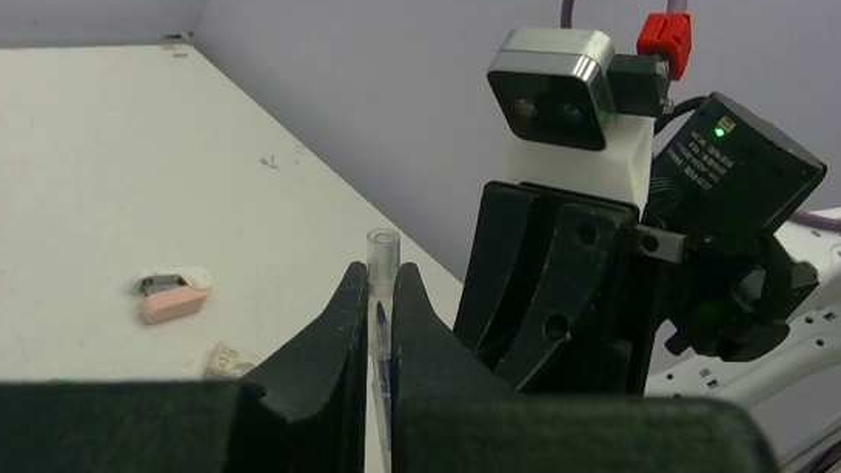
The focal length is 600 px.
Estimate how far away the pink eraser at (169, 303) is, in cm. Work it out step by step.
Real span: about 5.7 cm
Edges: (140, 312), (208, 293)
Span in pixels = sqrt((208 - 140)^2 + (312 - 293)^2) = 71 px
Distance = focal length * real span / span in pixels = 600 * 5.7 / 71 = 48.2 cm
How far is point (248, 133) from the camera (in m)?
0.81
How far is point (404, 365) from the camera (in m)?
0.09
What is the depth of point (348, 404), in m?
0.07
